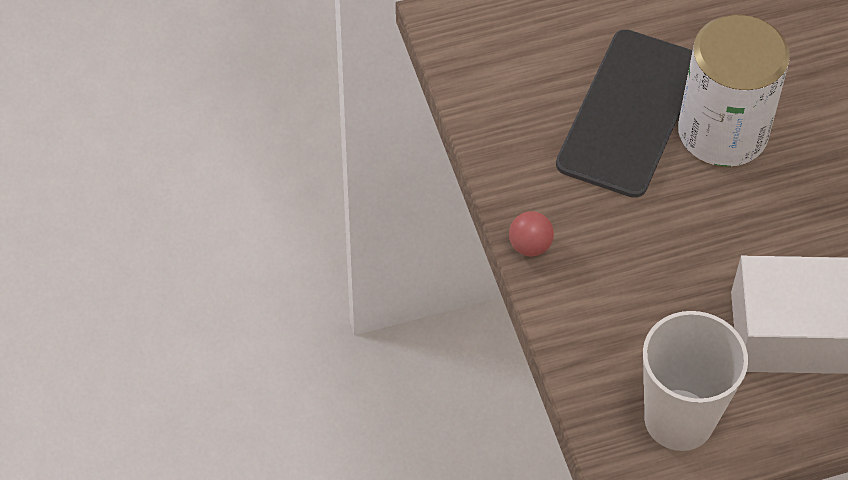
Prompt: How far is it from the ball near (531,233) over to the cup near (691,371)?
(A) 10 centimetres
(B) 6 centimetres
(C) 17 centimetres
(D) 4 centimetres
Response: (C) 17 centimetres

Prompt: Distance of the can near (732,90) from the lens?
(A) 147 centimetres
(B) 236 centimetres
(C) 91 centimetres
Response: (A) 147 centimetres

Prompt: please estimate depth for the ball near (531,233)
(A) 453 centimetres
(B) 792 centimetres
(C) 259 centimetres
(D) 148 centimetres
Response: (D) 148 centimetres

Prompt: How far is the phone near (627,114) from me, looking through this camera?
(A) 157 centimetres
(B) 75 centimetres
(C) 109 centimetres
Response: (A) 157 centimetres

Prompt: distance pixel (35,346) and pixel (754,85)
(A) 375 centimetres
(B) 122 centimetres
(C) 214 centimetres
(D) 657 centimetres
Response: (B) 122 centimetres

